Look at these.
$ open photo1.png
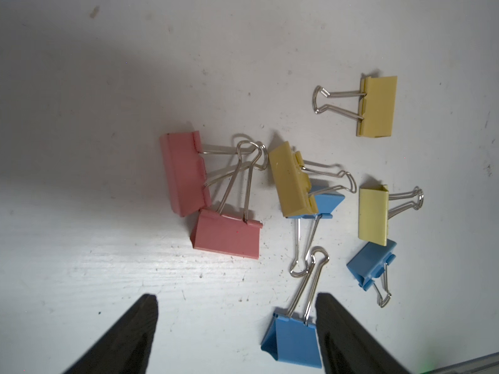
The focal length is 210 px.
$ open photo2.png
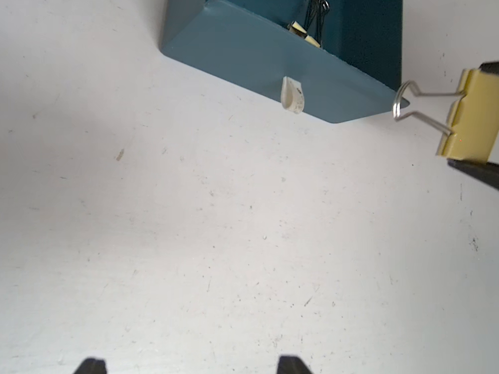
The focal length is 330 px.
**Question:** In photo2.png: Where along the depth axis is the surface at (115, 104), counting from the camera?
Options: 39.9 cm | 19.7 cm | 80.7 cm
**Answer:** 19.7 cm

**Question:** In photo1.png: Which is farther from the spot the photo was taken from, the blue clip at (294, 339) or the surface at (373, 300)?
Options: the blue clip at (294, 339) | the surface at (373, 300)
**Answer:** the surface at (373, 300)

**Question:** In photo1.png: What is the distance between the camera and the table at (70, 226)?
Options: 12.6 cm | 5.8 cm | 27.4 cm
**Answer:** 12.6 cm

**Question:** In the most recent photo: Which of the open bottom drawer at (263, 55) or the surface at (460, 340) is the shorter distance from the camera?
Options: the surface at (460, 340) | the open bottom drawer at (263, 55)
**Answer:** the open bottom drawer at (263, 55)

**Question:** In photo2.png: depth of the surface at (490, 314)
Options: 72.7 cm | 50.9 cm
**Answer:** 50.9 cm

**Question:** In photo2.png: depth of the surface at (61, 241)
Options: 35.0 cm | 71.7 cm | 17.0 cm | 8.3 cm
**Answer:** 17.0 cm

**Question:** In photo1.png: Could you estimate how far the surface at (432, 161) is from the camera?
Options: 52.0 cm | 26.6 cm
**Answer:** 26.6 cm

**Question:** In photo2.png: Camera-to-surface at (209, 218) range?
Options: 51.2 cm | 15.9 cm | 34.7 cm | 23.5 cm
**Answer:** 23.5 cm

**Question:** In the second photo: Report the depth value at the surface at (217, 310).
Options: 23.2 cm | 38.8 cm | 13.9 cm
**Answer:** 23.2 cm

